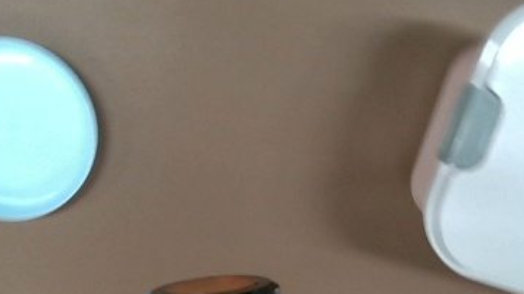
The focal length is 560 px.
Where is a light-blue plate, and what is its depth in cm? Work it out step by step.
Location: (5, 118)
Edge pixels: (5, 38), (5, 219)
Apparent size = 219 − 38 = 181 px
True size ≈ 18.8 cm
Distance from the camera = focal length × true size / apparent size = 560 × 18.8 / 181 = 58.2 cm
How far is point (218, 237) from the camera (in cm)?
62.7
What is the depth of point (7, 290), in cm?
63.6
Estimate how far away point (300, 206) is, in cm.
62.1
